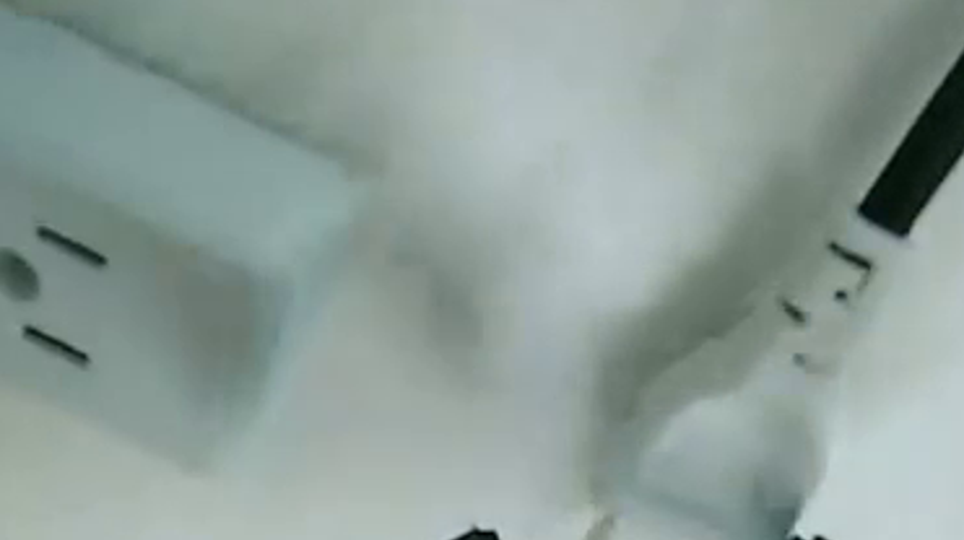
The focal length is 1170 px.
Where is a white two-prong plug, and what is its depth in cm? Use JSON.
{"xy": [715, 458], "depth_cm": 12.0}
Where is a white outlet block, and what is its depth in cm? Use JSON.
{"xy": [40, 211], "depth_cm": 9.8}
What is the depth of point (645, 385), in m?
0.13
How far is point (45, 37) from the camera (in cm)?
10.5
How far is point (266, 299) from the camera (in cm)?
10.0
